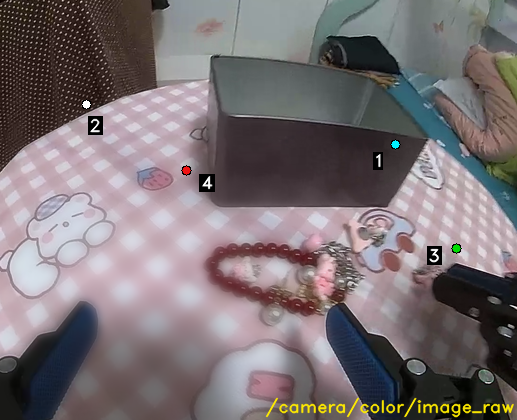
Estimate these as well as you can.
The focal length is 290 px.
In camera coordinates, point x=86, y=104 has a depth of 48.6 cm.
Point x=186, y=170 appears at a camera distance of 20.5 cm.
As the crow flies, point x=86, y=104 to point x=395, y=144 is 56.1 cm.
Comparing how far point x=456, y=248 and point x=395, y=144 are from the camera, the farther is point x=456, y=248.
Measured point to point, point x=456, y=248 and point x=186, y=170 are 23.2 cm apart.
